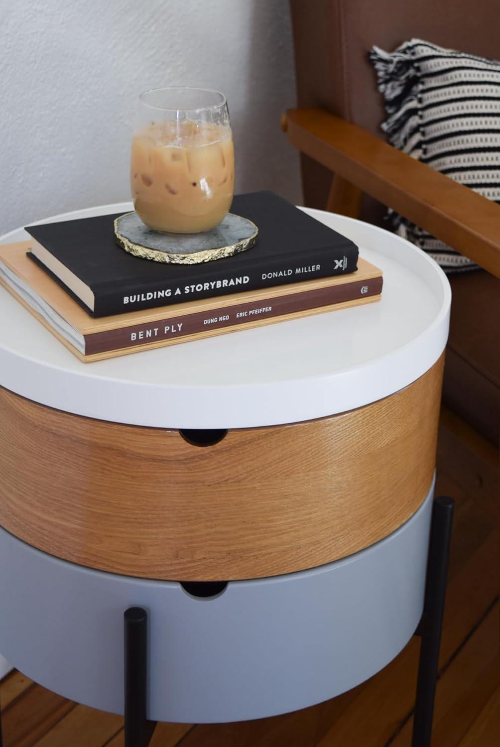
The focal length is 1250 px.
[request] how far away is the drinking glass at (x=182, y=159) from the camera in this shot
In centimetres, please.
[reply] 104.6cm
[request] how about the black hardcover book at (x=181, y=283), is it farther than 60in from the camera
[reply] No
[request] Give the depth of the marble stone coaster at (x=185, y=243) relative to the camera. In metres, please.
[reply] 1.090m
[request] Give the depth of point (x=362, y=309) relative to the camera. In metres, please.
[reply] 1.123m
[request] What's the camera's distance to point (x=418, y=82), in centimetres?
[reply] 154.7cm
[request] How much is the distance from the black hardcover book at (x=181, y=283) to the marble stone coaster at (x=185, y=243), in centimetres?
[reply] 6.6cm
